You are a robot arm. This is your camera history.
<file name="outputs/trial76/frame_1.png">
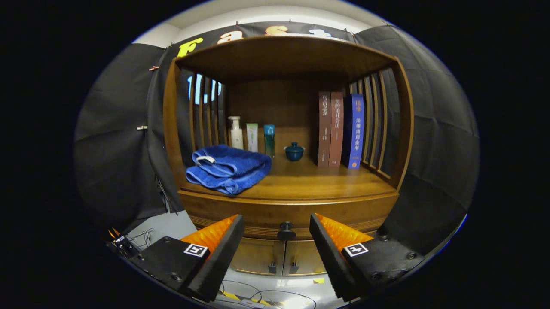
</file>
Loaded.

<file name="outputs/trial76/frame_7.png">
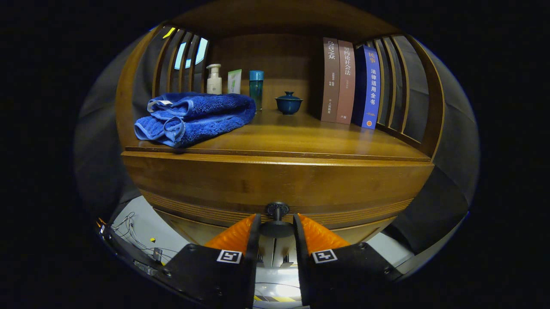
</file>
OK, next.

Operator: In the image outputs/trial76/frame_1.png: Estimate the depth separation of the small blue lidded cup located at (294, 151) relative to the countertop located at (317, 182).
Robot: 138 millimetres
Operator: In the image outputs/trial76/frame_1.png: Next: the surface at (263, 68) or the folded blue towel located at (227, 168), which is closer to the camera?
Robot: the folded blue towel located at (227, 168)
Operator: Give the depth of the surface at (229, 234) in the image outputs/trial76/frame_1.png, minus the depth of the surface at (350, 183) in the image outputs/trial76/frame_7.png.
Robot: -33 millimetres
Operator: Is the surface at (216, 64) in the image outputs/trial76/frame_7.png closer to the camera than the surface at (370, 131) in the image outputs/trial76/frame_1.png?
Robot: yes
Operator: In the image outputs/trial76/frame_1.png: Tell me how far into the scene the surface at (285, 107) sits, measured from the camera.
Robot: 535 millimetres
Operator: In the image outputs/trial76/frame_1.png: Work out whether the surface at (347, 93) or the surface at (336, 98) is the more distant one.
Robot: the surface at (347, 93)
